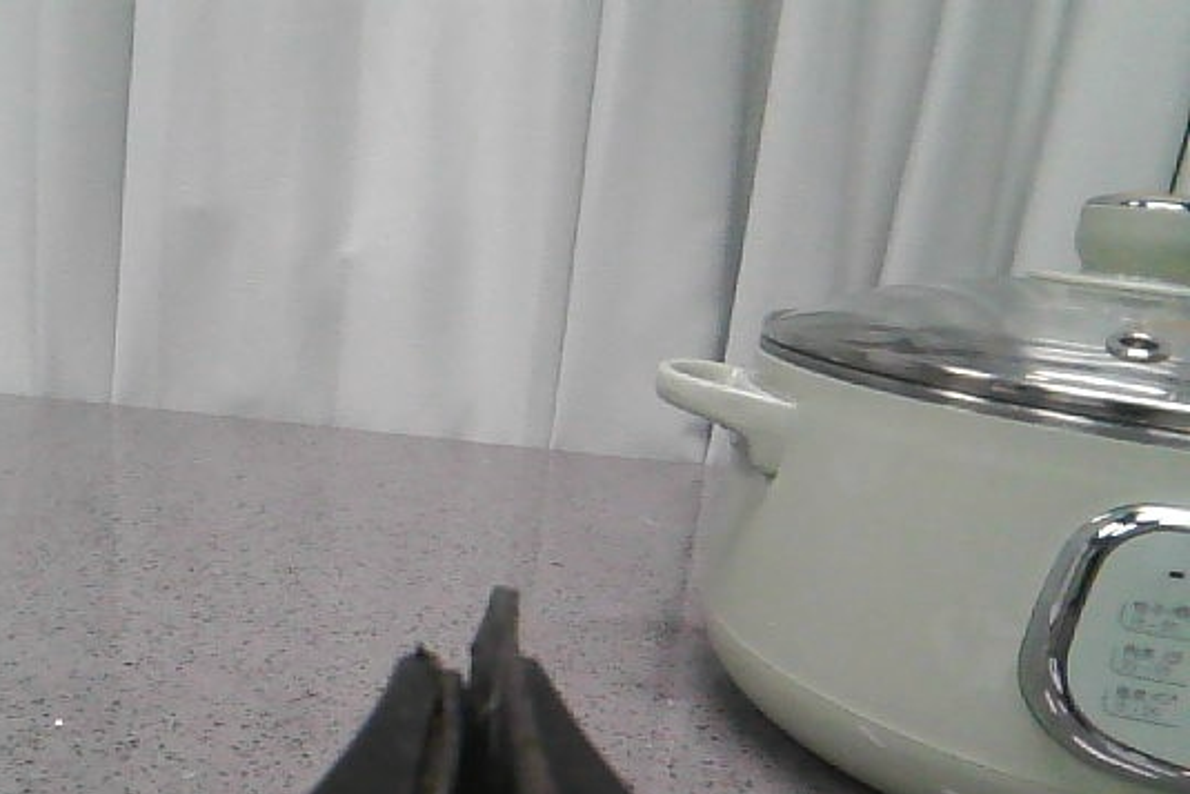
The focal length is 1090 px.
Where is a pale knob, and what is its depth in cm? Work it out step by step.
Pixel: (1137, 230)
Endpoints: (1130, 277), (1136, 193)
Apparent size = √((1136 - 1130)² + (277 - 193)²) = 84 px
Actual size ≈ 2.6 cm
Distance from the camera = focal length × actual size / apparent size = 1090 × 2.6 / 84 = 33.7 cm
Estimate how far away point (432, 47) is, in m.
0.719
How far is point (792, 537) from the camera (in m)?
0.345
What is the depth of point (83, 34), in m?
0.710
